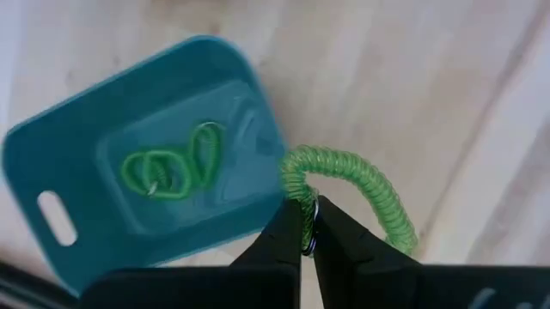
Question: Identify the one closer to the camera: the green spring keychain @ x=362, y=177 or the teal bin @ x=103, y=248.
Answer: the green spring keychain

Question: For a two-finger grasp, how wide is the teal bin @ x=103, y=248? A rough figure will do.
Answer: 210 mm

